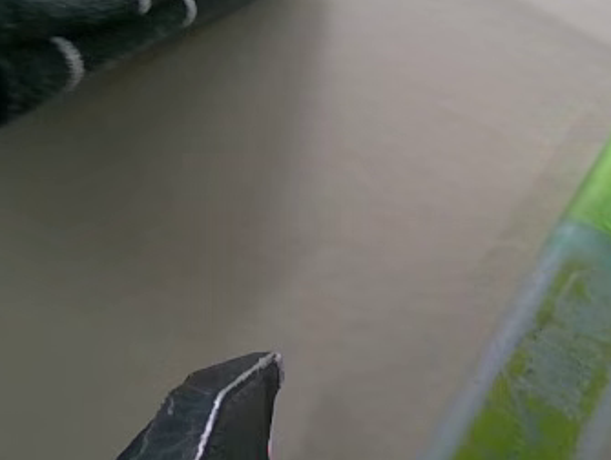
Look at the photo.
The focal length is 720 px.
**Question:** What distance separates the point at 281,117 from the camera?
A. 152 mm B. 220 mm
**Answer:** A.

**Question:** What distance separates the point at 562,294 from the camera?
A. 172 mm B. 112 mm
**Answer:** B.

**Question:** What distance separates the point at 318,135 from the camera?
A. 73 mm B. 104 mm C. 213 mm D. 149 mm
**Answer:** D.

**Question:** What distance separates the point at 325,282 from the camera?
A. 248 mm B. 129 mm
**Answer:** B.

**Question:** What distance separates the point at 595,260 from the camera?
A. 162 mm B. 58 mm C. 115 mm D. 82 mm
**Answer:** C.

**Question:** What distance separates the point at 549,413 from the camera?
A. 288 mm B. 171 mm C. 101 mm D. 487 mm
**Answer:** C.

